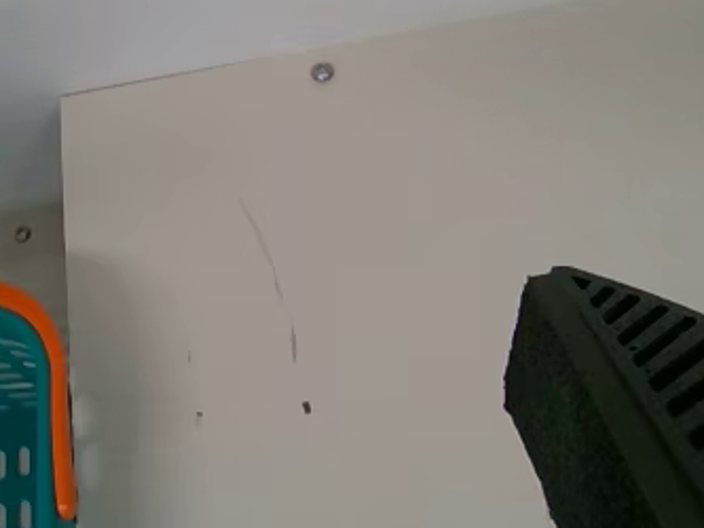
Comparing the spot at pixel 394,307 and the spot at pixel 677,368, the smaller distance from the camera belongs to the spot at pixel 677,368.
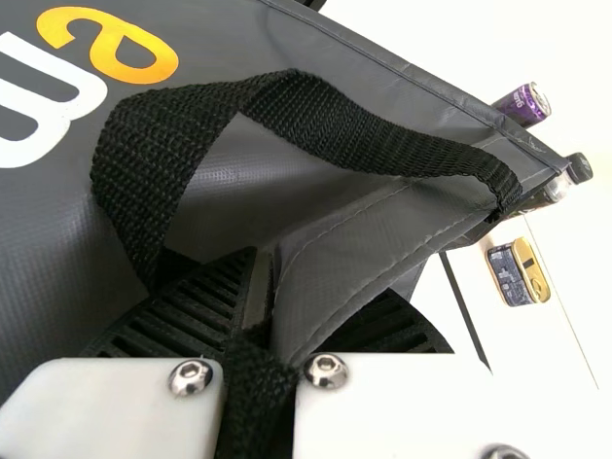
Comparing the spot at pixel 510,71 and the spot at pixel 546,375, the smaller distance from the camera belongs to the spot at pixel 546,375.
